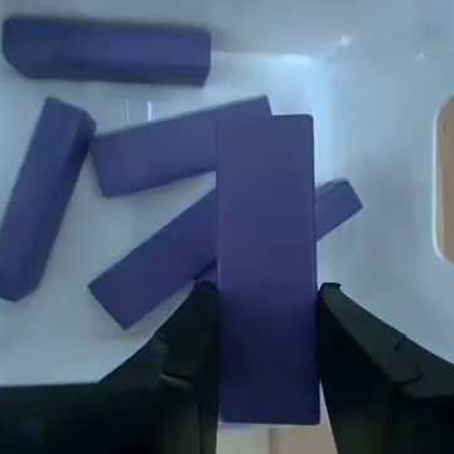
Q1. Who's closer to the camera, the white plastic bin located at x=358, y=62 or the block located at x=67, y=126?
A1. the block

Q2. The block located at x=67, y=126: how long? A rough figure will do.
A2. ~7 cm

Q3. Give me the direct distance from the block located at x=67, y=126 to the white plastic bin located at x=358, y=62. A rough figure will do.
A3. ~12 cm

